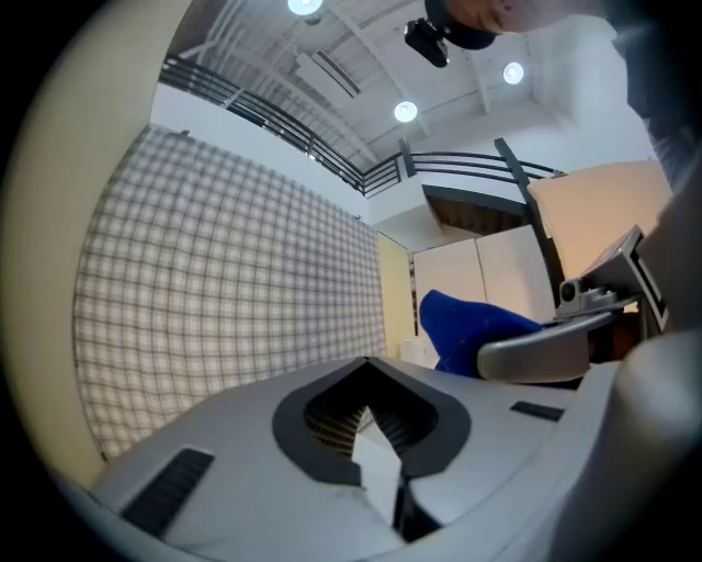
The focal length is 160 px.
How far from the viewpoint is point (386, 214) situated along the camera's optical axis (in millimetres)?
2475

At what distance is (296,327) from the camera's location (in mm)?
811

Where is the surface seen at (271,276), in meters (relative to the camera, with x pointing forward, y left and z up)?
(0.747, 0.430, 0.017)

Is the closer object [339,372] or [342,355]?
[339,372]

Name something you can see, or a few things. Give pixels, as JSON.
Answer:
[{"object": "ceiling", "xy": [328, 78]}]

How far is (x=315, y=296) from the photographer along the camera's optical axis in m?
0.94

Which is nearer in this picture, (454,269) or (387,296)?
(387,296)

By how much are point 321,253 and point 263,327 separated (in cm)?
55.4

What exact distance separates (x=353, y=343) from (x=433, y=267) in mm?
1445

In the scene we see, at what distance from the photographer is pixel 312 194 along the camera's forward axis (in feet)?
3.32

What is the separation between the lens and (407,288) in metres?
1.93

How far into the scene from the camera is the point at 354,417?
84mm

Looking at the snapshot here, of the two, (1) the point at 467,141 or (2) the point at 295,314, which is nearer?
(2) the point at 295,314

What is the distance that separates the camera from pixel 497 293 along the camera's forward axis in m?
1.48

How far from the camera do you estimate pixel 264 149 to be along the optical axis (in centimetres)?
130.0

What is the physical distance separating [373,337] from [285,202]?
1156 millimetres

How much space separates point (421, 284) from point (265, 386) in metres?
2.15

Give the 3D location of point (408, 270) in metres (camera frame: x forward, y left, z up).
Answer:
(2.047, -0.620, 0.114)
